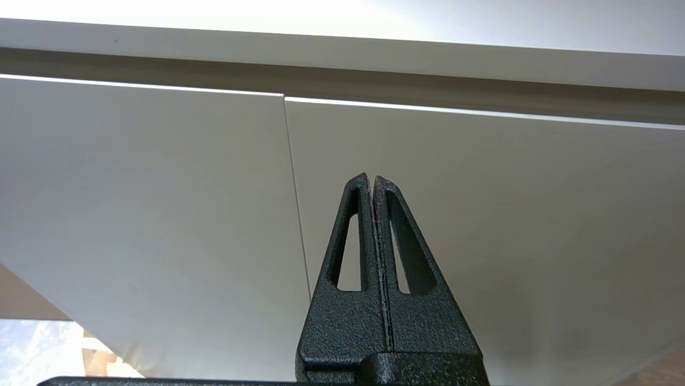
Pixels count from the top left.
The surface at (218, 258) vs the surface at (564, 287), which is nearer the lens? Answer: The surface at (564, 287) is nearer.
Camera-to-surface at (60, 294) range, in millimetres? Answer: I'd say 604 mm.
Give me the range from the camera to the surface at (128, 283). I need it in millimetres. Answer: Estimated at 542 mm.
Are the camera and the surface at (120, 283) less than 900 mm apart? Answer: yep
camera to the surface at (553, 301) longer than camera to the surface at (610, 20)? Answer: yep
